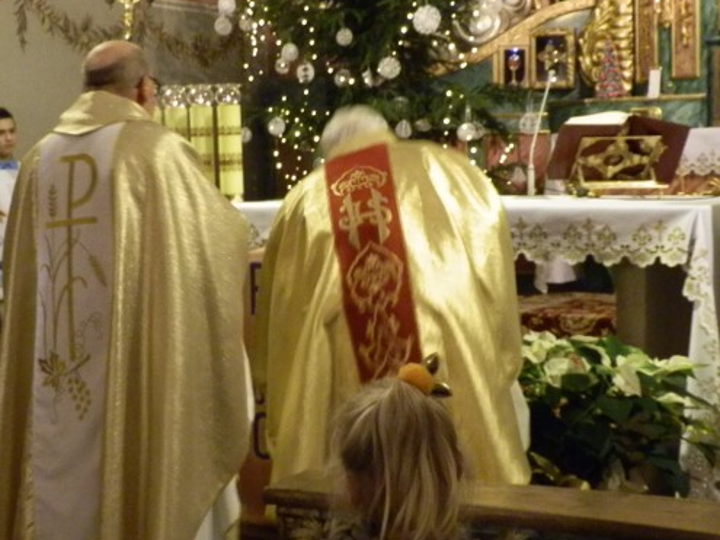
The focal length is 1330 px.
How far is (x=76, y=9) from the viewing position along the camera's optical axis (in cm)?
814

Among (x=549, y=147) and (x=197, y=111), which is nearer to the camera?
(x=197, y=111)

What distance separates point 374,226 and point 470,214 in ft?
0.81

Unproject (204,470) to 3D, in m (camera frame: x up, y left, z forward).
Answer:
(-0.46, 0.35, 3.01)

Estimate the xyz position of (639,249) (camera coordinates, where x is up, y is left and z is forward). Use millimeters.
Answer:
(68, -931, 4501)

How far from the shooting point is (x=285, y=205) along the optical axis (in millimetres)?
3602

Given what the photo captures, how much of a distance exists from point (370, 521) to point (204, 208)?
152 cm

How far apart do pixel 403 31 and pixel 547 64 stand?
231 centimetres

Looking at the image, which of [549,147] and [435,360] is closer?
[435,360]

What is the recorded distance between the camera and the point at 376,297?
11.2 ft

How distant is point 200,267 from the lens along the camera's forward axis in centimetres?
304

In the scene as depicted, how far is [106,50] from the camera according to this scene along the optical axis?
3159 mm

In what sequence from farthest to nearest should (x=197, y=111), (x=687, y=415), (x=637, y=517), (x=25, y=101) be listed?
(x=25, y=101) > (x=197, y=111) > (x=687, y=415) > (x=637, y=517)

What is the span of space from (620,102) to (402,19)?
9.07 feet

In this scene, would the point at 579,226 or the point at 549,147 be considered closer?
the point at 579,226

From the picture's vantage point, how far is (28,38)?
7.77m

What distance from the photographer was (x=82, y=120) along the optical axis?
310cm

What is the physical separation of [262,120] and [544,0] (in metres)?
2.98

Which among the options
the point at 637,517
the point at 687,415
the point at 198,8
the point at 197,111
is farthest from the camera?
the point at 198,8

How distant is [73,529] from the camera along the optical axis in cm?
301

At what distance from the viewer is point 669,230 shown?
14.5 feet

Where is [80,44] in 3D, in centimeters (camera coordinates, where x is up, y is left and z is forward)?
(140, 173, 815)

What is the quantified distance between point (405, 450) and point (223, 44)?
8.08 meters
